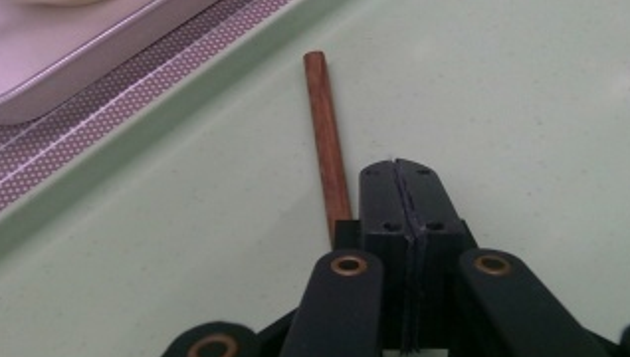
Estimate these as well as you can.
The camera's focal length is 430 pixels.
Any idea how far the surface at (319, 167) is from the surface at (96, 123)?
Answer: 80 millimetres
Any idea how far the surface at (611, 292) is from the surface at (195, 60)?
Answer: 143 millimetres
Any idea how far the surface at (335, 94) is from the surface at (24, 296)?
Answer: 105 millimetres
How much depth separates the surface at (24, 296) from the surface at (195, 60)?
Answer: 28 millimetres
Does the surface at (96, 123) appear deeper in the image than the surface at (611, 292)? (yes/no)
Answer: yes
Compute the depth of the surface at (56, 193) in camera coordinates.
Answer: 129 millimetres
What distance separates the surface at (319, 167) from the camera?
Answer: 122 millimetres
